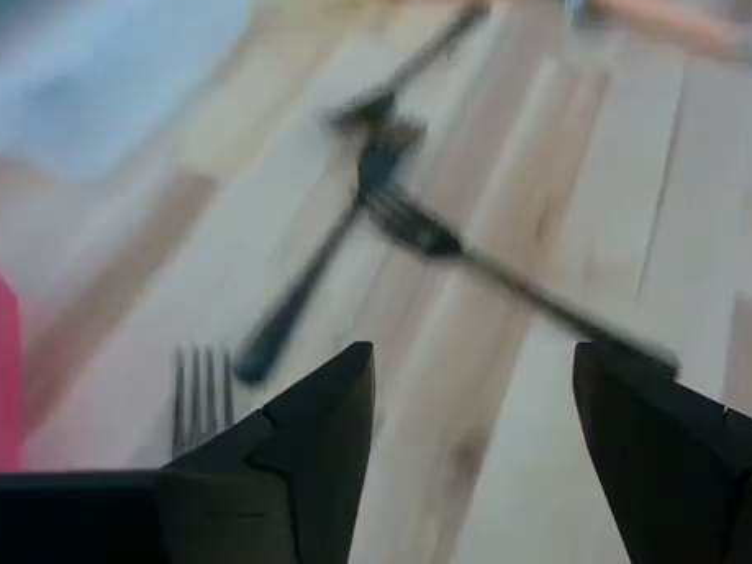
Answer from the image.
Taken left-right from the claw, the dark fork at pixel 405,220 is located 22 millimeters left.
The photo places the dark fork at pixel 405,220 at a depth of 274 millimeters.
